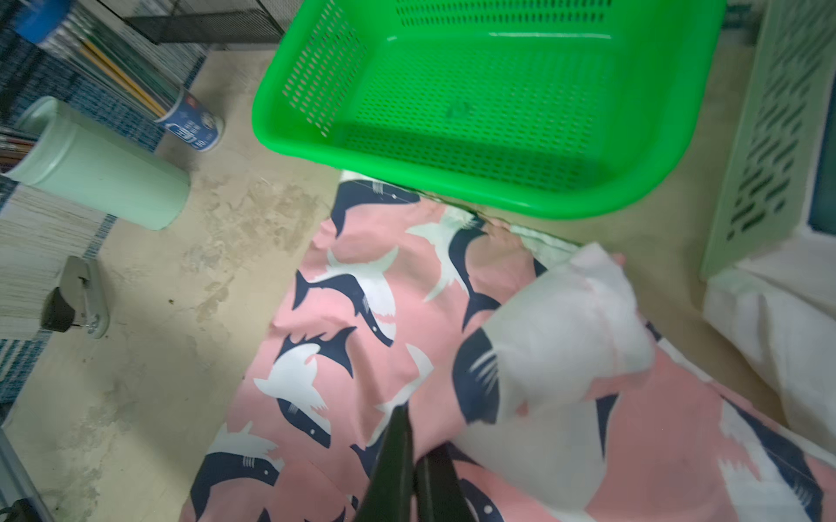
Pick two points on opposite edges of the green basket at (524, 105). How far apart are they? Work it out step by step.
True size: about 37.2 cm
Edge pixels: (253, 109), (699, 109)
Apparent size = 699 - 253 = 446 px
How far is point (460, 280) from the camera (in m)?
0.274
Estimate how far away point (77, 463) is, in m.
0.391
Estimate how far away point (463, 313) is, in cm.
26.5
